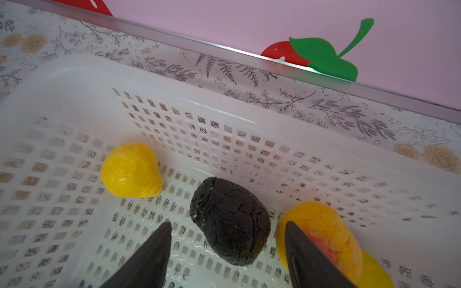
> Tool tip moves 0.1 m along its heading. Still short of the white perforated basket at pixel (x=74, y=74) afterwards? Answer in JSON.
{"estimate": false}
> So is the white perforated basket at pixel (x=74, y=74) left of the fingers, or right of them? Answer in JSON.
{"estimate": "left"}
